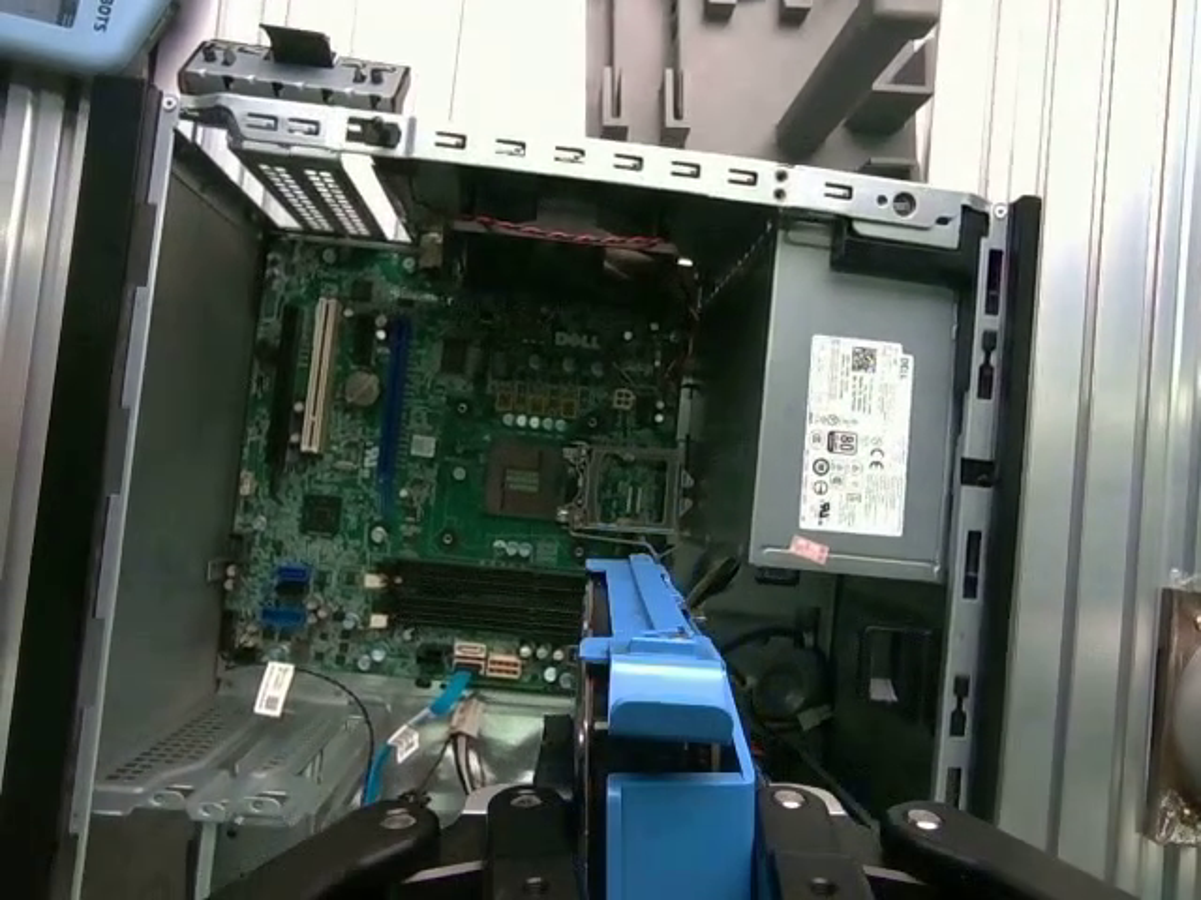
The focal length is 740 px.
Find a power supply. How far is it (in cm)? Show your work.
Position in the image: (856, 299)
Edge pixels: (843, 572), (870, 279)
Apparent span = √((870 - 843)² + (572 - 279)²) = 294 px
Physical span ≈ 11.8 cm
Depth = focal length × physical span / apparent span = 740 × 11.8 / 294 = 29.7 cm
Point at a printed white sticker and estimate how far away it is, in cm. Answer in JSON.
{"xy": [852, 435], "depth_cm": 29.4}
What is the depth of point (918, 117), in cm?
47.0
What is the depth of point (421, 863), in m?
0.101
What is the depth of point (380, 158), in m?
0.278
